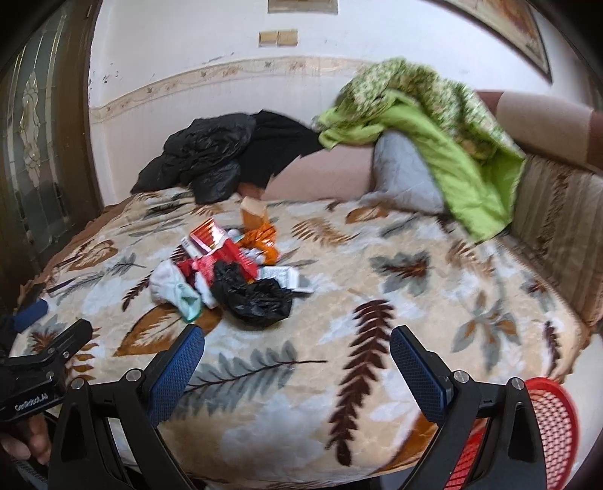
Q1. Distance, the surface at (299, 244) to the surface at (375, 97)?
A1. That's roughly 24.6 inches.

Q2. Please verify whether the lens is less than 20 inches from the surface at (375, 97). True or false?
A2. False

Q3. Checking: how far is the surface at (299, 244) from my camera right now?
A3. It's about 18.6 inches away.

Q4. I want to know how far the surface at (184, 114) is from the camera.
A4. 32.7 inches or so.

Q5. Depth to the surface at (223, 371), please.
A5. The surface at (223, 371) sits about 8.8 inches away.

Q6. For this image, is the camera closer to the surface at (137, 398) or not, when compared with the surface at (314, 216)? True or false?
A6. True

